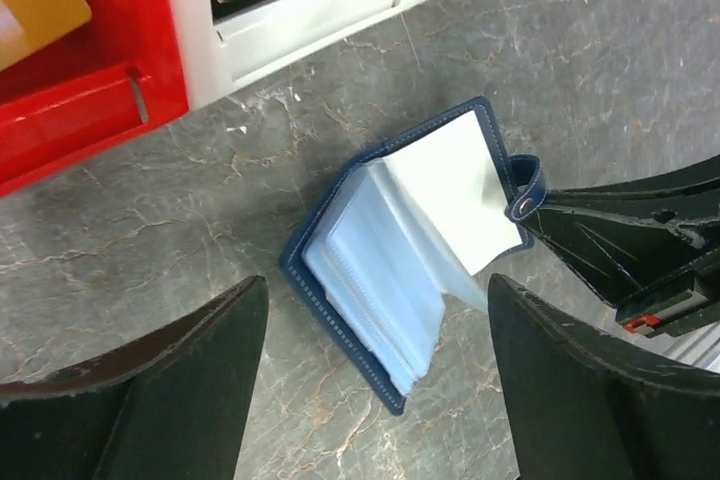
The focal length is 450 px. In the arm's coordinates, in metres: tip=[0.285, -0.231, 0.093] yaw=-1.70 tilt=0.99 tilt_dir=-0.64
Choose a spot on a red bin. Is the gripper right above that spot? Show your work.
Red bin: at (56, 91)
Spot straight below the gripper: (299, 266)
Error right in the image ≈ -0.082 m
Error up in the image ≈ 0.059 m
Image right, in the arm's axes = (cos(yaw), sin(yaw)) = (cos(-1.70), sin(-1.70)) = (-0.129, -0.992)
Image up, in the arm's axes = (-sin(yaw), cos(yaw)) = (0.992, -0.129)
Move = error right · image right + error up · image up = -0.082 · (-0.129, -0.992) + 0.059 · (0.992, -0.129) = (0.069, 0.074) m
Goal = tip + move = (0.285, -0.231) + (0.069, 0.074) = (0.354, -0.157) m
Distance to move = √(0.069² + 0.074²) = 0.101 m
Lined up (within 0.02 m)? 0.101 ≥ 0.02, so no
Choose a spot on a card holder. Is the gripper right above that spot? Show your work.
Card holder: at (407, 265)
Spot straight below the gripper: (299, 266)
Error right in the image ≈ 0.060 m
Error up in the image ≈ -0.004 m
Image right, in the arm's axes = (cos(yaw), sin(yaw)) = (cos(-1.70), sin(-1.70)) = (-0.129, -0.992)
Image up, in the arm's axes = (-sin(yaw), cos(yaw)) = (0.992, -0.129)
Move = error right · image right + error up · image up = 0.060 · (-0.129, -0.992) + (-0.004) · (0.992, -0.129) = (-0.012, -0.059) m
Goal = tip + move = (0.285, -0.231) + (-0.012, -0.059) = (0.273, -0.290) m
Distance to move = √((-0.012)² + (-0.059)²) = 0.060 m
Lined up (within 0.02 m)? 0.060 ≥ 0.02, so no
